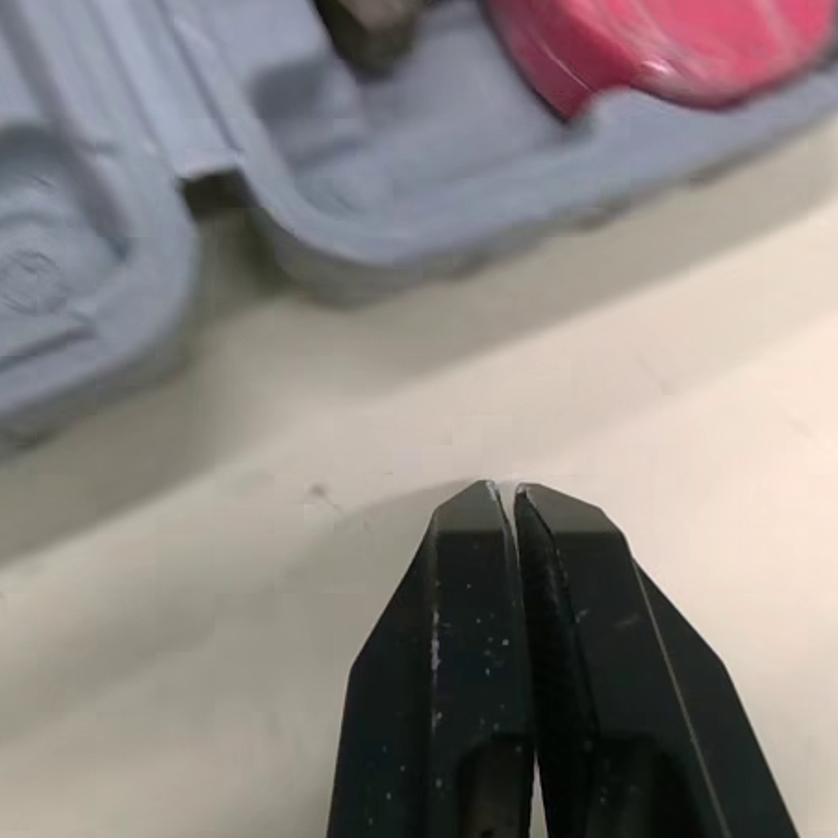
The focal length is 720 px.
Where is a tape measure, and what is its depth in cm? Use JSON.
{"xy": [655, 39], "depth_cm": 10.5}
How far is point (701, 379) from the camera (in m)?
0.121
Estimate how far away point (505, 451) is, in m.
0.109
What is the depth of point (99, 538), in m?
0.092
